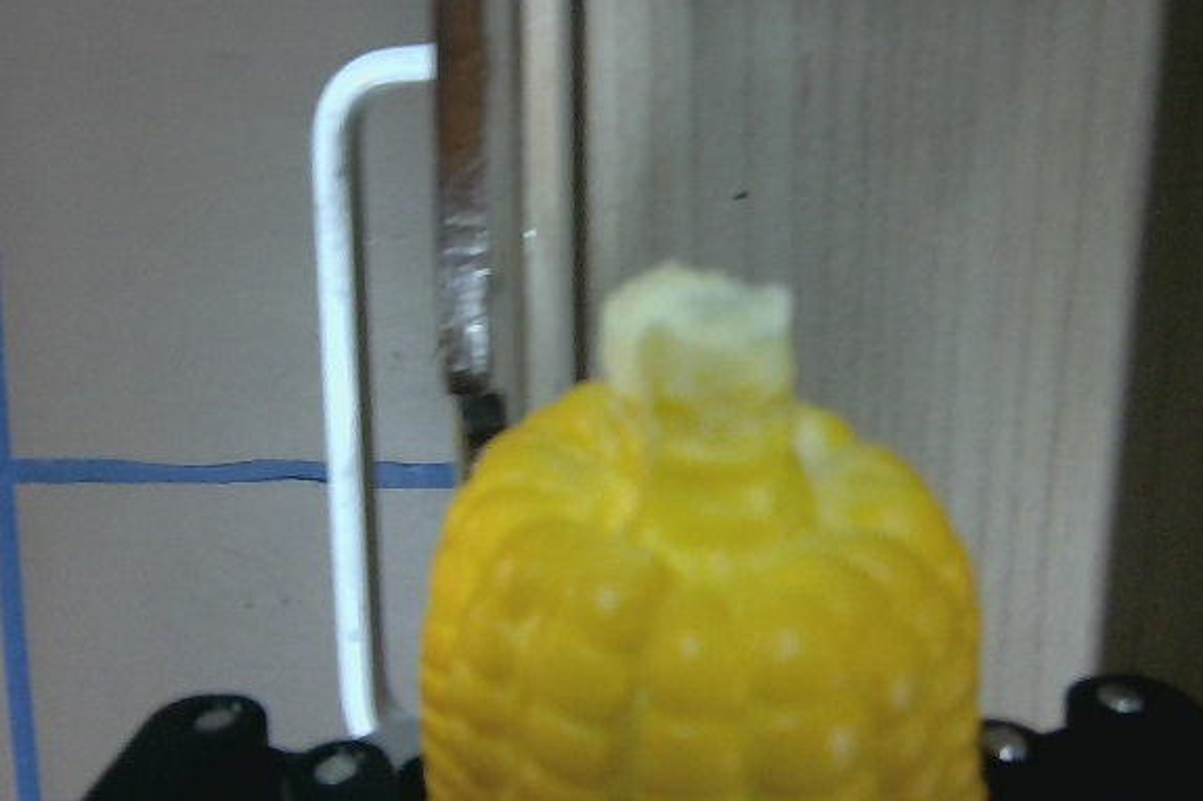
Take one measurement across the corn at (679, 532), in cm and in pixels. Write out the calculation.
Real span ≈ 6.0 cm
Opposite edges: (445, 532), (952, 532)
Span in the image = 952 - 445 = 507 px
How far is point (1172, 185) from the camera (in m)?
0.231
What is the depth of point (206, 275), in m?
0.364
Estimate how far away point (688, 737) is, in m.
0.095
